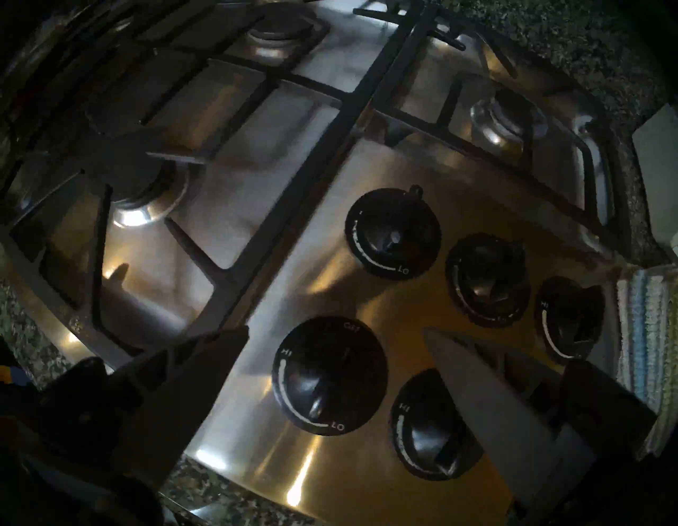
> please estimate depth for the black knobs at column 330, row 374
I need it in inches. Leave out the unit.
5.4
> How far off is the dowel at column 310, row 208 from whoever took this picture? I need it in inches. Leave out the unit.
No dowel in this image
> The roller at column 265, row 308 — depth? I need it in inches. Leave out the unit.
Not in the image
